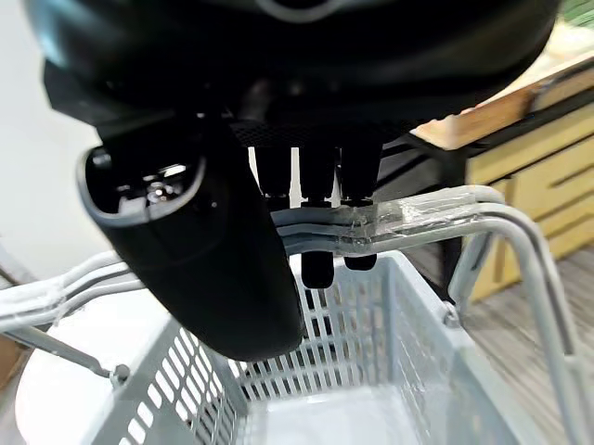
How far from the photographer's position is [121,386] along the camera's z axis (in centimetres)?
20.2

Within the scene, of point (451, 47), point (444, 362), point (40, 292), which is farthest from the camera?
point (444, 362)

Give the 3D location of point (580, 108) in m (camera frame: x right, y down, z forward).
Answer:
(0.574, -0.249, 0.553)

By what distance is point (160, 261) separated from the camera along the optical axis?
0.056 m

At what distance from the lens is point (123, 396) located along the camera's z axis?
7.90 inches

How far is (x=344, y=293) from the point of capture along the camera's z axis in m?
0.320

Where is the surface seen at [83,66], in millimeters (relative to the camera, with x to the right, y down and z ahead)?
(-35, -27, 46)

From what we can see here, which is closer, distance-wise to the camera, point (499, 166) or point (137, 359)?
point (137, 359)

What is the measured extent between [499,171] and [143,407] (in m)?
0.692

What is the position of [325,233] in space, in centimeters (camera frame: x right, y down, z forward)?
(1.0, 0.0, 9.8)

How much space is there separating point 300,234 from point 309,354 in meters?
0.291

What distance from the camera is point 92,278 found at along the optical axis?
112 mm

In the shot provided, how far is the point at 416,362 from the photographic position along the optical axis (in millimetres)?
260

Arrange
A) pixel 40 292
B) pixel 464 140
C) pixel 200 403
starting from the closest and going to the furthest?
pixel 40 292 < pixel 200 403 < pixel 464 140

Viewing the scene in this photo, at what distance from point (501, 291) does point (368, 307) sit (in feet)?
2.674

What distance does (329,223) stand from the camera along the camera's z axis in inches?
3.89

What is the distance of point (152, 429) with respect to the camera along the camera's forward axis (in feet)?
0.715

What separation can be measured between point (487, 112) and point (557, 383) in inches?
21.01

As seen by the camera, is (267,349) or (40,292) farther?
(40,292)

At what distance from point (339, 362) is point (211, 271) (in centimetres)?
33.4

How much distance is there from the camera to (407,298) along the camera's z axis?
9.89 inches

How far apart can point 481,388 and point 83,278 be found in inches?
8.04
